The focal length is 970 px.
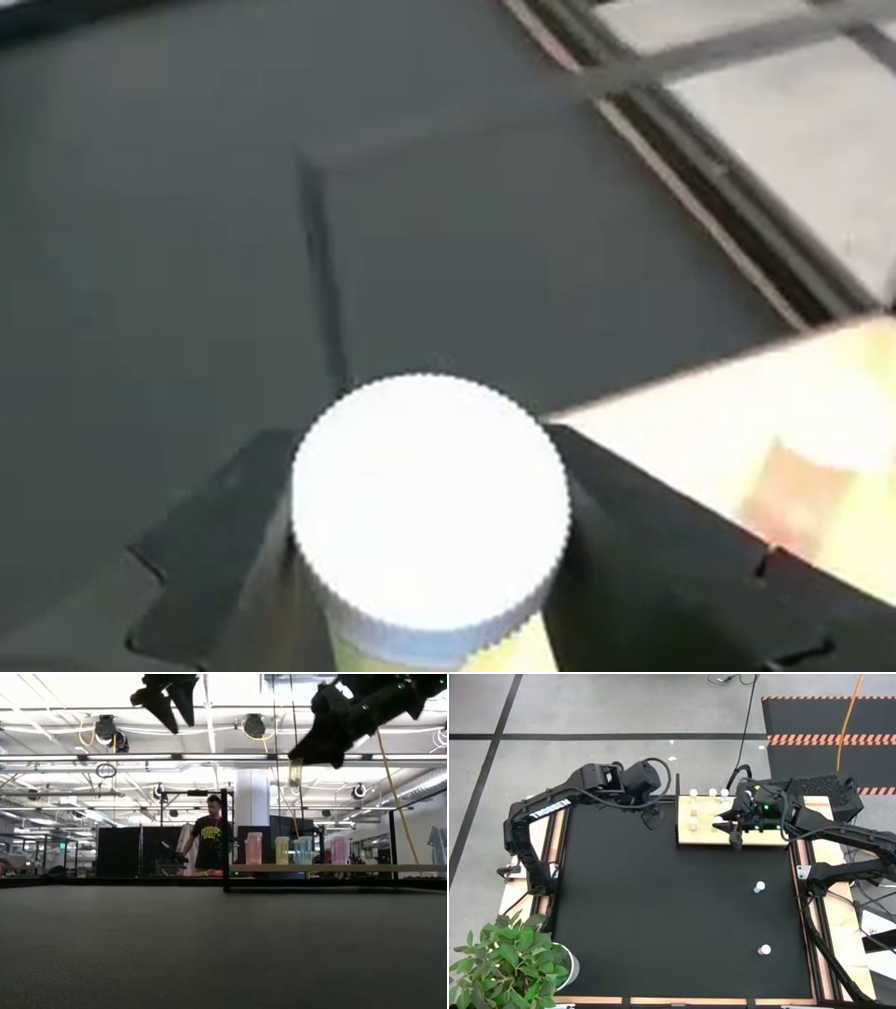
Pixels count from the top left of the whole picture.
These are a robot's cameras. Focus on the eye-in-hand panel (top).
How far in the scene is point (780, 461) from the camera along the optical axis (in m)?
0.268

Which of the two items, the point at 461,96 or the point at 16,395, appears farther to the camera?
the point at 461,96

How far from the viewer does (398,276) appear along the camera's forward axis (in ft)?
1.437

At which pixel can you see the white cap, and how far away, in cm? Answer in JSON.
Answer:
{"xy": [434, 500], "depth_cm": 9.2}

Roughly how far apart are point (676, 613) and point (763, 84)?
196.5cm

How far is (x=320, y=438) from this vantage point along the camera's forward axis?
95 millimetres

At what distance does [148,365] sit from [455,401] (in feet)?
1.097

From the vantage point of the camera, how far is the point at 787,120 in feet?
5.960

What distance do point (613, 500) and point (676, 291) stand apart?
0.355 m

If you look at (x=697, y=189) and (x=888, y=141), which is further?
(x=888, y=141)

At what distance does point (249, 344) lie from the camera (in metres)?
0.413

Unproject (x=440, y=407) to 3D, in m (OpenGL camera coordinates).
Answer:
(-0.001, -0.007, -0.098)

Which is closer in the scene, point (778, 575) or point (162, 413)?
point (778, 575)

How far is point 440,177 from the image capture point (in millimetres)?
480

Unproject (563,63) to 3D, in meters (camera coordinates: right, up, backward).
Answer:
(0.061, 0.148, -0.532)

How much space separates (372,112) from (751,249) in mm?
204

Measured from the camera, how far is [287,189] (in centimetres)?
47.5

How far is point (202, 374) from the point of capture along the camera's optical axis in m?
0.402

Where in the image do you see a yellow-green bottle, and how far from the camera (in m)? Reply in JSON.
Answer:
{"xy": [407, 650], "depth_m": 0.089}
